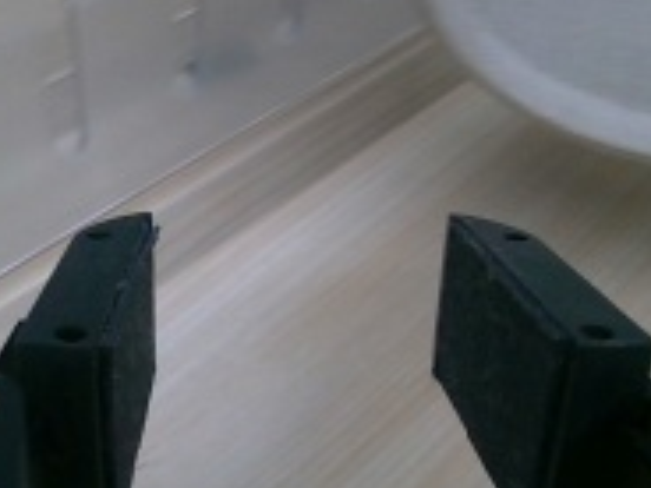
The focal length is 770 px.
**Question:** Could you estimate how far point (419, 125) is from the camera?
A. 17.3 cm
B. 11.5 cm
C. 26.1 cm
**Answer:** C

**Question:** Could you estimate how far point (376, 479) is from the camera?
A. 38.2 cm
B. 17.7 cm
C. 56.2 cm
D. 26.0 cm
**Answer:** B

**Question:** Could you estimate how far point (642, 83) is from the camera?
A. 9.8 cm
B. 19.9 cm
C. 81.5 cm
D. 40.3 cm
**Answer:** B

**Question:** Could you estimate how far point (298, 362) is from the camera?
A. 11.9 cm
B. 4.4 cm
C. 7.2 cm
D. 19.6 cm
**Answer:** D

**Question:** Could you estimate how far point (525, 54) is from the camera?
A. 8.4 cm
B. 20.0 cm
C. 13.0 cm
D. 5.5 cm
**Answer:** B

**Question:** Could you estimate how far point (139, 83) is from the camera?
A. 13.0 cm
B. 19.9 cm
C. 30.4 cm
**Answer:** B

